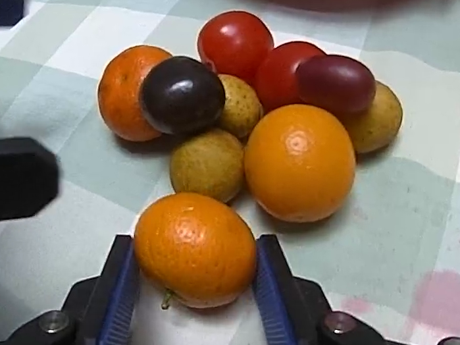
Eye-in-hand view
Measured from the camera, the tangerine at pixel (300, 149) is 11.3 centimetres away.
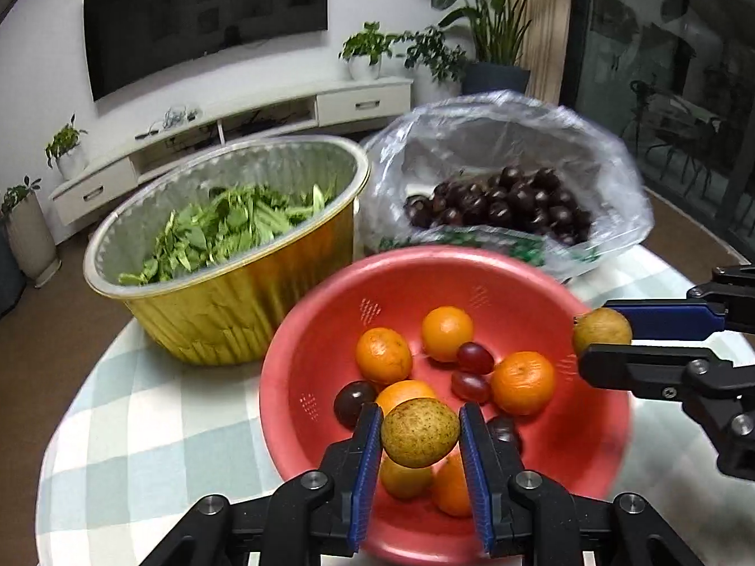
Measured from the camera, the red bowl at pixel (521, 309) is 22.5 centimetres away.
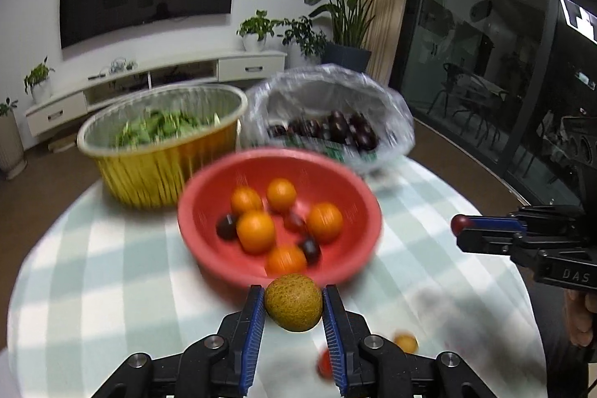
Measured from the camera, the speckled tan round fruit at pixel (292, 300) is 10.6 centimetres away.
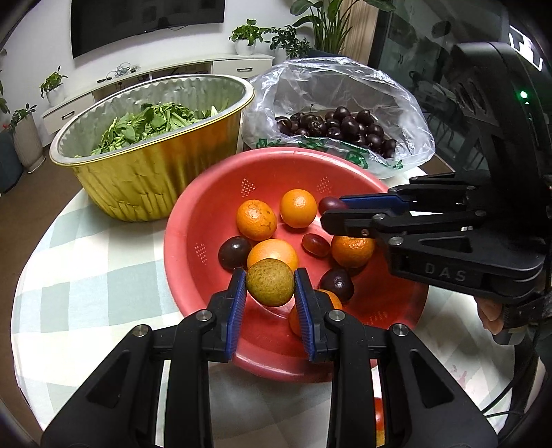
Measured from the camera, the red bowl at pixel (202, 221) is 15.3 centimetres away.
